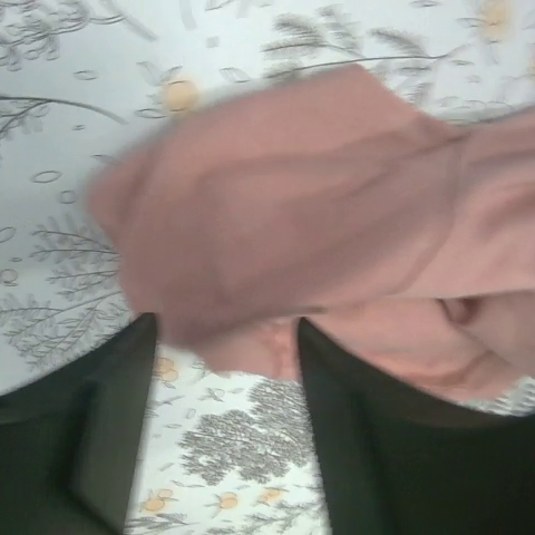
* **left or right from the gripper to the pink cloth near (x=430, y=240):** Right.
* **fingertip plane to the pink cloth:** 4.7 centimetres.
